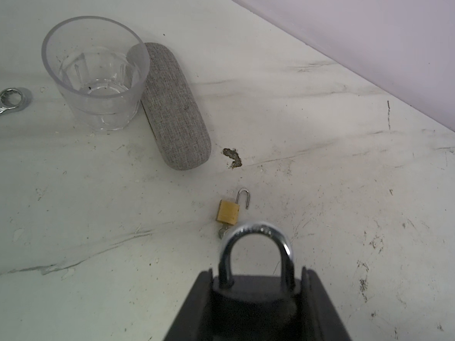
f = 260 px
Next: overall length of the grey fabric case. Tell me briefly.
I make the grey fabric case about 16.0 cm.
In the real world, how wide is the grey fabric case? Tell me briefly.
Something like 5.8 cm.
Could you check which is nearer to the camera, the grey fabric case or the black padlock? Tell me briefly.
The black padlock, it seems.
